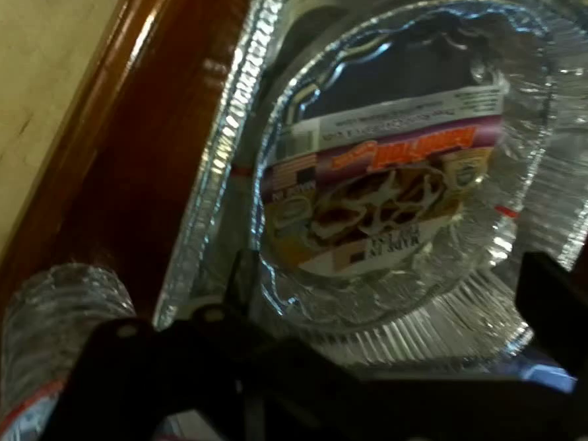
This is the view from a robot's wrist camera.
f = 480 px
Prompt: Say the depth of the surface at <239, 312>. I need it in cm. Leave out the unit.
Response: 11.9

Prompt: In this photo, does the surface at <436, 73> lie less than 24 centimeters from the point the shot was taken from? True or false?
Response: false

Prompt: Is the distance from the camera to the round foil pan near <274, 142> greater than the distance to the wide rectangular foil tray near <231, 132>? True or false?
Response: true

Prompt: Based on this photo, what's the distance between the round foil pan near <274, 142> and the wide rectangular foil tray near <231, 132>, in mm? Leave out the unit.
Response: 71

